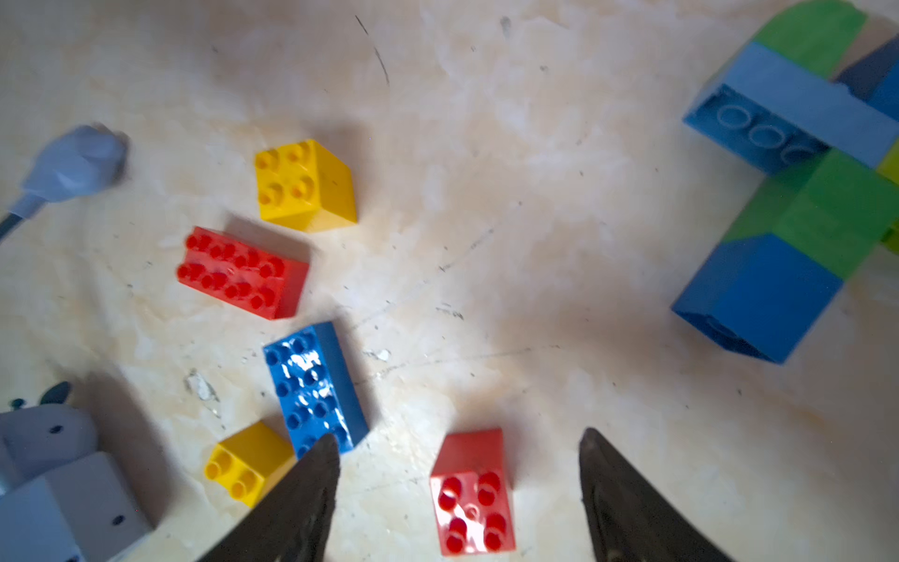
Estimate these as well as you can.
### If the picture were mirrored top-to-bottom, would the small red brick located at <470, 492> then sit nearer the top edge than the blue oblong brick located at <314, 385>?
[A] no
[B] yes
B

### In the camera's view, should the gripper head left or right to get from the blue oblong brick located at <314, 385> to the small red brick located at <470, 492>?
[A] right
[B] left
A

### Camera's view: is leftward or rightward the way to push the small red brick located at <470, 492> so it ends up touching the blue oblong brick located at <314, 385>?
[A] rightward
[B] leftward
B

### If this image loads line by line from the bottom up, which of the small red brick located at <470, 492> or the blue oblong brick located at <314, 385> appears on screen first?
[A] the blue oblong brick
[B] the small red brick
B

